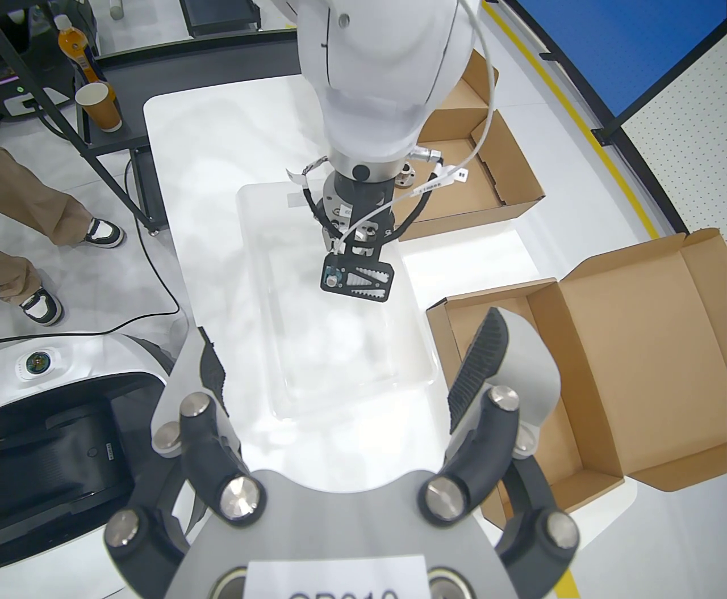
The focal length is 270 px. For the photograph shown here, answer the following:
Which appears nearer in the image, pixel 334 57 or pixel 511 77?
pixel 334 57

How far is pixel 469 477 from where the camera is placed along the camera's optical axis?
2.44 inches

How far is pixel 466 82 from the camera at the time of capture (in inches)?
21.13

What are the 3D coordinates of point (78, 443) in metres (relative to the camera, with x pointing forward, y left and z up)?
(0.579, 0.631, -0.334)

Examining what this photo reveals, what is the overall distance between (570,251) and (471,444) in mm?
1558

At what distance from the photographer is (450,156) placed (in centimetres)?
55.0

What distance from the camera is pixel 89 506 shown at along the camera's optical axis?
0.55 meters

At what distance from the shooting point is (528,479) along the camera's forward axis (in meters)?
0.07

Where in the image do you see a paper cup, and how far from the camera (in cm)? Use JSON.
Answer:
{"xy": [98, 105], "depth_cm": 58.6}

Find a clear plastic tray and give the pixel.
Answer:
(421, 380)

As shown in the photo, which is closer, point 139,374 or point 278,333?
point 278,333

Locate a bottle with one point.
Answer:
(73, 41)

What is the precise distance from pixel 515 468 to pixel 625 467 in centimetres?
50.1

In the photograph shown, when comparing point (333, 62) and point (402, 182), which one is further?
point (402, 182)

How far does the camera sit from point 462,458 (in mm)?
66

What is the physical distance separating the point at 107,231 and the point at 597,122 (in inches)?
101.25

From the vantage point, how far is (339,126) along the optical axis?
0.20m

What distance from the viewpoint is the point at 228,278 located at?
0.41 meters

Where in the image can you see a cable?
(141, 317)

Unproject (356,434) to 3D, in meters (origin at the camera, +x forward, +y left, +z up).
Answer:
(0.382, -0.001, -0.194)

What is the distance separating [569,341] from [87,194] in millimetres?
1621
